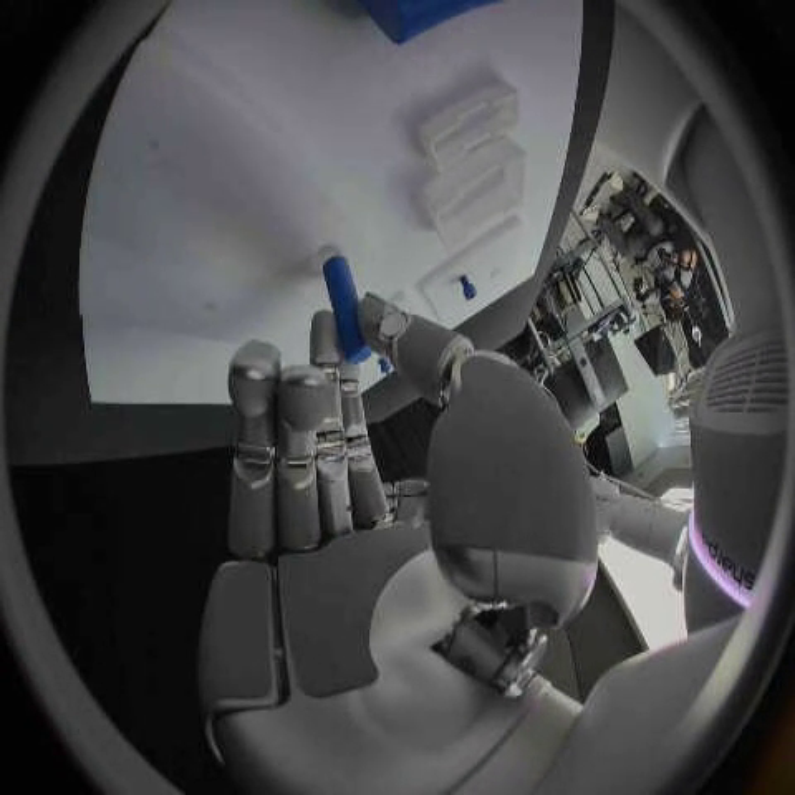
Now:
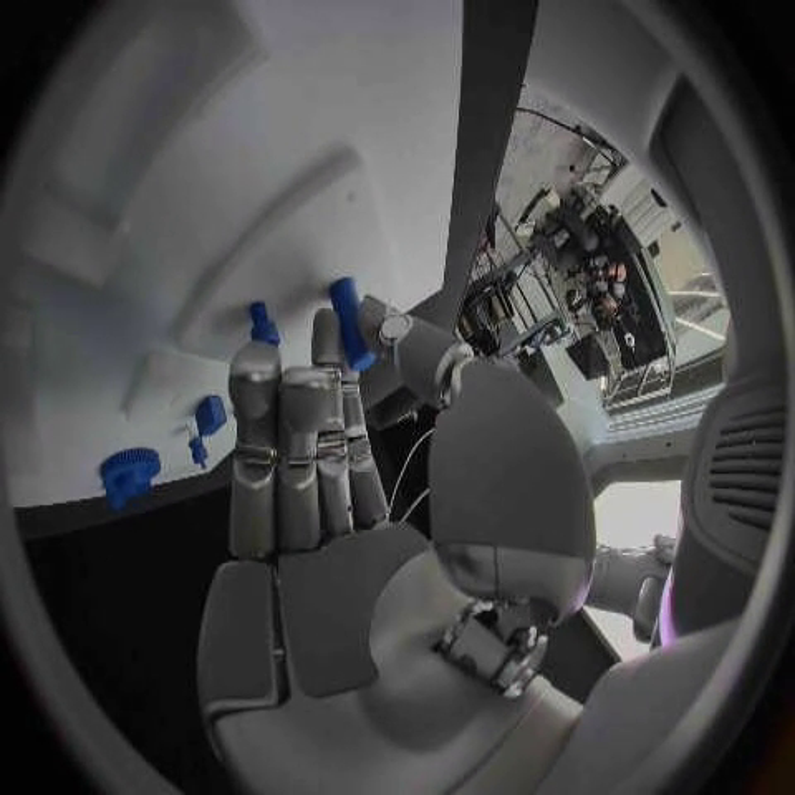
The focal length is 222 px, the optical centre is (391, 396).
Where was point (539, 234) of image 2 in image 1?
[604, 218]
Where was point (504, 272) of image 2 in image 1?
[571, 258]
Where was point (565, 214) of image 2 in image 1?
[629, 198]
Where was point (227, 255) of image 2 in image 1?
[463, 250]
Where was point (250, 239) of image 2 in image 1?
[474, 245]
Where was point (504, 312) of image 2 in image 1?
[572, 297]
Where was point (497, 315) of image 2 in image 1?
[565, 300]
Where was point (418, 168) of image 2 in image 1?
[536, 218]
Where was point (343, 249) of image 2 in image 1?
[500, 253]
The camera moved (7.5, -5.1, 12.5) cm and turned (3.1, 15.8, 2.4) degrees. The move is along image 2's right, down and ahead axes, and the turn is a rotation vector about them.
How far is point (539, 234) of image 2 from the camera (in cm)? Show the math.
Same point in image 1: (604, 218)
Lens distortion: too large to triangulate
Estimated depth ≈ 170.9 cm
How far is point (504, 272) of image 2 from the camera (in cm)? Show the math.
Same point in image 1: (571, 258)
Lens distortion: too large to triangulate
Estimated depth ≈ 105.9 cm
